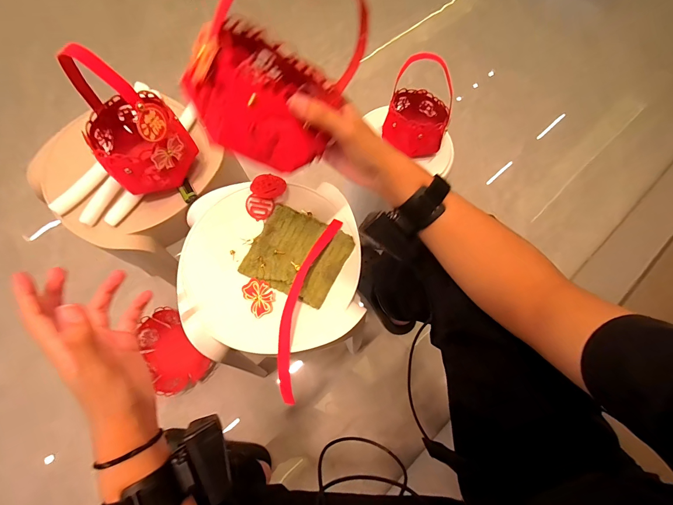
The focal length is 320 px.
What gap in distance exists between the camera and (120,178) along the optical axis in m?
0.426

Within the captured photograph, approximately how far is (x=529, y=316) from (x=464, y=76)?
3.439ft

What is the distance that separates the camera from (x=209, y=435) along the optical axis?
30.1 cm

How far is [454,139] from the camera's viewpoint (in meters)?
1.145

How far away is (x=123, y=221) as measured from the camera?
1.533ft

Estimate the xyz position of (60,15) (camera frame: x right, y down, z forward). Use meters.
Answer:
(-1.035, -0.888, 1.215)

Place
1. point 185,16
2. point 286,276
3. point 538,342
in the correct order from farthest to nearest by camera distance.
point 185,16
point 286,276
point 538,342

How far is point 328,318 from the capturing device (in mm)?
432

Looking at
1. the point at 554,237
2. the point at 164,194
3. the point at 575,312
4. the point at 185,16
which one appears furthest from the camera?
the point at 185,16

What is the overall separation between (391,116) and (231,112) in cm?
43.2

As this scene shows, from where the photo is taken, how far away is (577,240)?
1.000 metres

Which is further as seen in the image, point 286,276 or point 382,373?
point 382,373

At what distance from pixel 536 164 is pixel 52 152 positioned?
1.241m

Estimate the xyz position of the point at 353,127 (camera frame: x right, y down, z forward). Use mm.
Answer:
(16, -119, 309)

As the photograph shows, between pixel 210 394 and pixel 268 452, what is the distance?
19.4 cm

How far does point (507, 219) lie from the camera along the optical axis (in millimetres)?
1065

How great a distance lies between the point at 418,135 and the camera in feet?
2.014

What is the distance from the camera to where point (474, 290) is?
36.4 cm

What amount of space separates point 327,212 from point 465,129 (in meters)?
0.876

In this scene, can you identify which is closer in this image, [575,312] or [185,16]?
[575,312]

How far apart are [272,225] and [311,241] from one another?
0.198ft

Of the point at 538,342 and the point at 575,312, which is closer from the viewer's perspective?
the point at 575,312

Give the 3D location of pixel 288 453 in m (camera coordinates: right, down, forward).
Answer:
(-0.112, 0.475, 0.764)
